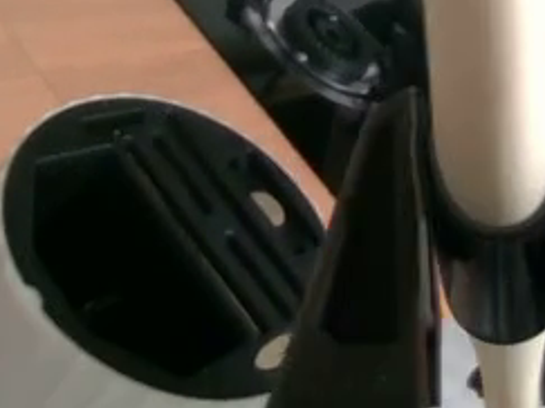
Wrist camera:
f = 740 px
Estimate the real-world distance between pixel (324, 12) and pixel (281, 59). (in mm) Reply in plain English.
Between pixel (324, 12) and pixel (281, 59), the distance is 80 mm.

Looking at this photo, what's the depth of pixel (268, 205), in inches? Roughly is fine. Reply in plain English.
Pixel (268, 205) is at a depth of 13 in.

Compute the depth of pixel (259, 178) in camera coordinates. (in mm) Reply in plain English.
From the lens, pixel (259, 178) is about 341 mm away.

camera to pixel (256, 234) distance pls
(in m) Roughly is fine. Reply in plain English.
The distance from the camera to pixel (256, 234) is 0.32 m.

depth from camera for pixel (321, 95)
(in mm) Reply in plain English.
The camera sees pixel (321, 95) at a depth of 724 mm.

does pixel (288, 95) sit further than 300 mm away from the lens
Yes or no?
Yes

